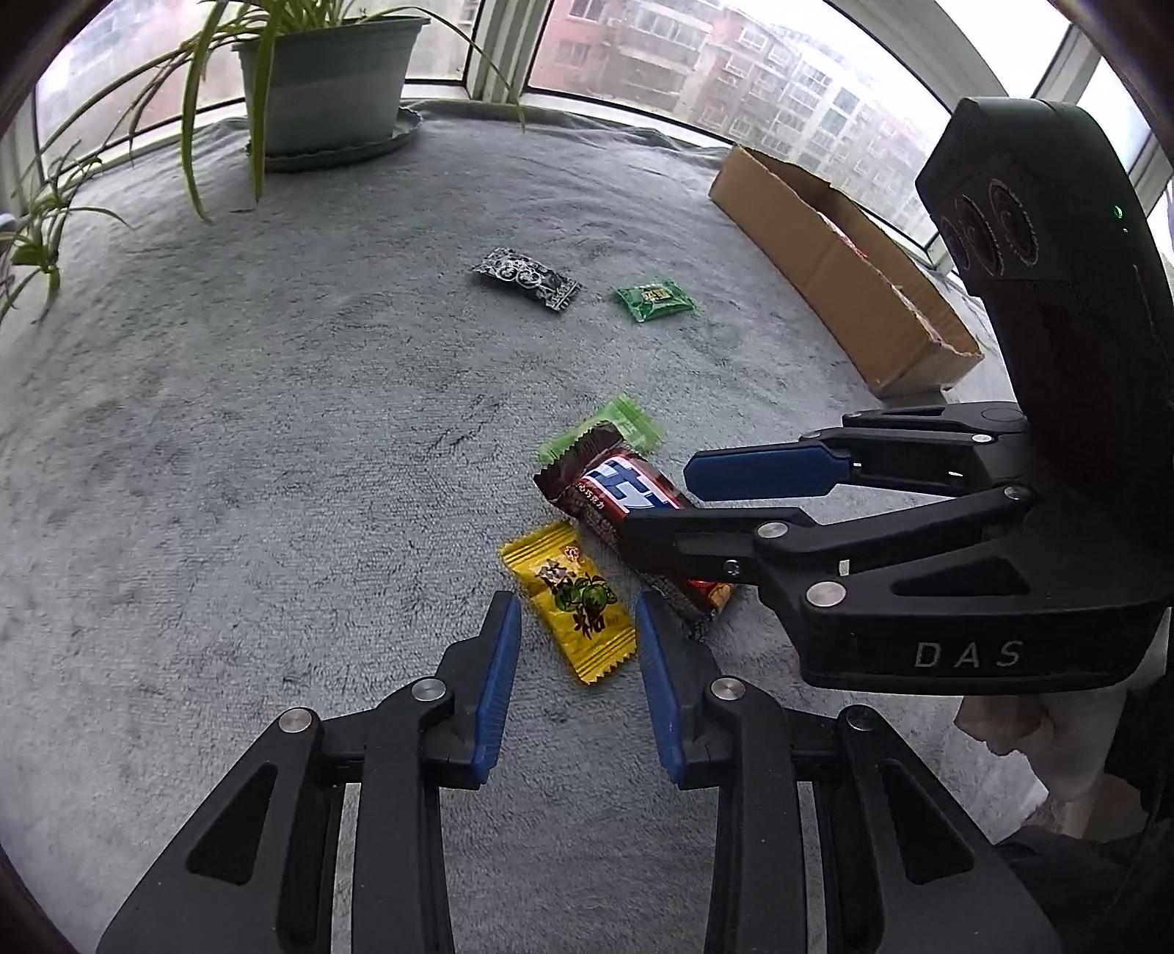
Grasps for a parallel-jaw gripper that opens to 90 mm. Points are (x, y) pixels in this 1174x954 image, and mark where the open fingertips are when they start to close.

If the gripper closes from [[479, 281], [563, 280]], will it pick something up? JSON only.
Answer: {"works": false, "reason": "slips"}

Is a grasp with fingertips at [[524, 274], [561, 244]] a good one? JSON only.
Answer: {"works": false, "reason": "finger_hits_object"}

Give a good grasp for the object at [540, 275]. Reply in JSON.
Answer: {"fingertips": [[491, 306], [550, 261]]}

